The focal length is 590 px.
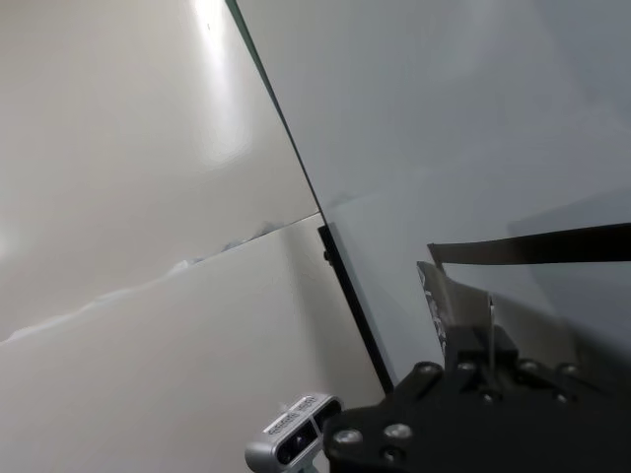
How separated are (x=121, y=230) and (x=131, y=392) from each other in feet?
1.048

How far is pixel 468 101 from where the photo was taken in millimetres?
327

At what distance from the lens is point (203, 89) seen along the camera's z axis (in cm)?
124.5

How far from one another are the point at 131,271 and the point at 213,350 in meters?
0.238

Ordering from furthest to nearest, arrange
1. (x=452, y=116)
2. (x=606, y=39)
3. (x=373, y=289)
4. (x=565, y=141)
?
(x=373, y=289) > (x=452, y=116) > (x=565, y=141) > (x=606, y=39)

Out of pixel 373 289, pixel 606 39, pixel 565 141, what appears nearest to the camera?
pixel 606 39

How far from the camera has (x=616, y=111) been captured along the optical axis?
8.85 inches

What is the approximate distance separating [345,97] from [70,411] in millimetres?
834

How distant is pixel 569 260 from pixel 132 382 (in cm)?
96.5

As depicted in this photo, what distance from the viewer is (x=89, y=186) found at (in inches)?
47.48

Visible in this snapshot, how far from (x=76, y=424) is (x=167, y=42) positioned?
77.6 cm

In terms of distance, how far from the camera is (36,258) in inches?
46.56

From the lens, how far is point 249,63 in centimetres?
125.9

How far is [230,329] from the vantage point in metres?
1.110

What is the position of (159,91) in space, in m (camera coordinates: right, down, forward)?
(-0.341, -0.317, 1.241)

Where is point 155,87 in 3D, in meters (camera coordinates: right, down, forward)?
(-0.350, -0.326, 1.242)

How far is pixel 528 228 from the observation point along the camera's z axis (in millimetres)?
315

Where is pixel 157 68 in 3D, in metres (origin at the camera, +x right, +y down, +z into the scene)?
(-0.347, -0.366, 1.249)

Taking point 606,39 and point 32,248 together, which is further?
point 32,248

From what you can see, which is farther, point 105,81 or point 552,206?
point 105,81

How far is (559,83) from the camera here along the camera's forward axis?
0.247 meters

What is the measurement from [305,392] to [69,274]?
1.698 feet
